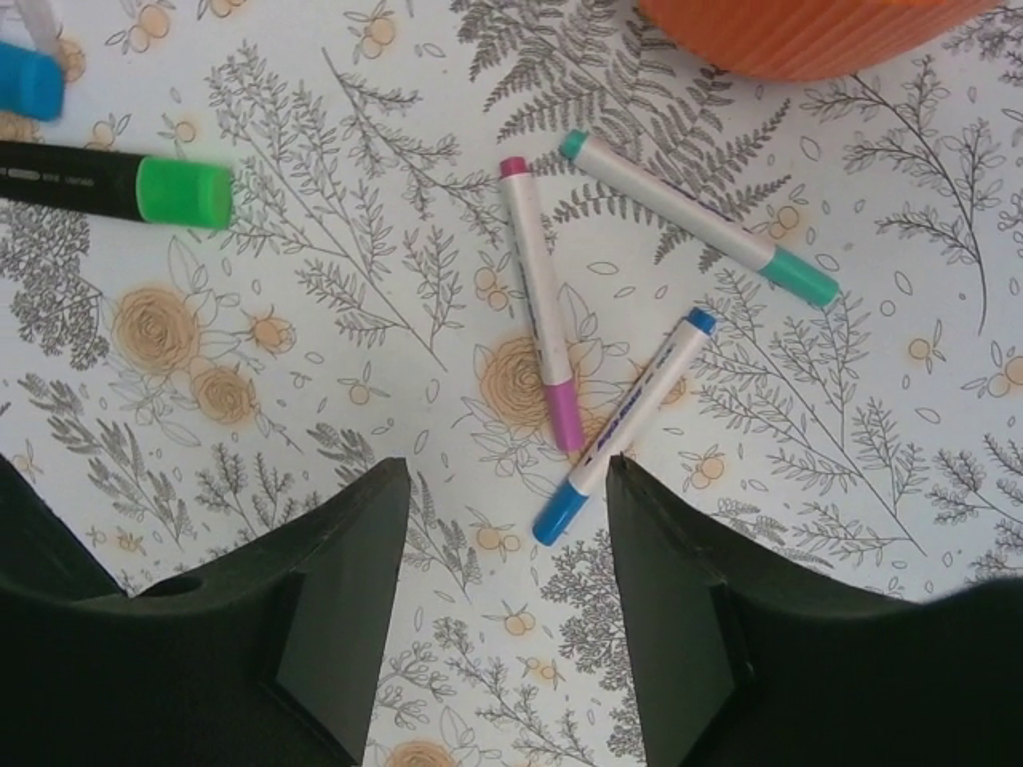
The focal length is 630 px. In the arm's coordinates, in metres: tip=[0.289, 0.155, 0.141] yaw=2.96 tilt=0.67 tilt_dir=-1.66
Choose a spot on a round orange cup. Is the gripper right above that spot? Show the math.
Round orange cup: pixel (761, 39)
Going straight down, the gripper lands at: (533, 373)
Gap right in the image ≈ 0.069 m
Gap up in the image ≈ 0.111 m
Image right, in the arm's axes = (cos(yaw), sin(yaw)) = (cos(2.96), sin(2.96)) = (-0.984, 0.181)
Image up, in the arm's axes = (-sin(yaw), cos(yaw)) = (-0.181, -0.984)
Move = gap right · image right + gap up · image up = 0.069 · (-0.984, 0.181) + 0.111 · (-0.181, -0.984) = (-0.088, -0.097) m
Goal = tip + move = (0.289, 0.155) + (-0.088, -0.097) = (0.201, 0.058) m
Distance to move = √((-0.088)² + (-0.097)²) = 0.131 m
Lined up (within 0.02 m)? 0.131 ≥ 0.02, so no
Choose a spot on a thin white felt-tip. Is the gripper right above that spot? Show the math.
Thin white felt-tip: pixel (595, 158)
Going straight down, the gripper lands at: (533, 373)
Gap right in the image ≈ 0.024 m
Gap up in the image ≈ 0.087 m
Image right, in the arm's axes = (cos(yaw), sin(yaw)) = (cos(2.96), sin(2.96)) = (-0.984, 0.181)
Image up, in the arm's axes = (-sin(yaw), cos(yaw)) = (-0.181, -0.984)
Move = gap right · image right + gap up · image up = 0.024 · (-0.984, 0.181) + 0.087 · (-0.181, -0.984) = (-0.039, -0.081) m
Goal = tip + move = (0.289, 0.155) + (-0.039, -0.081) = (0.250, 0.074) m
Distance to move = √((-0.039)² + (-0.081)²) = 0.090 m
Lined up (within 0.02 m)? 0.090 ≥ 0.02, so no
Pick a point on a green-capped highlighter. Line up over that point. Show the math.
Green-capped highlighter: pixel (136, 187)
Going straight down, the gripper lands at: (533, 373)
Gap right in the image ≈ -0.161 m
Gap up in the image ≈ 0.078 m
Image right, in the arm's axes = (cos(yaw), sin(yaw)) = (cos(2.96), sin(2.96)) = (-0.984, 0.181)
Image up, in the arm's axes = (-sin(yaw), cos(yaw)) = (-0.181, -0.984)
Move = gap right · image right + gap up · image up = -0.161 · (-0.984, 0.181) + 0.078 · (-0.181, -0.984) = (0.144, -0.106) m
Goal = tip + move = (0.289, 0.155) + (0.144, -0.106) = (0.433, 0.049) m
Distance to move = √(0.144² + (-0.106)²) = 0.179 m
Lined up already (within 0.02 m)? 0.179 ≥ 0.02, so no
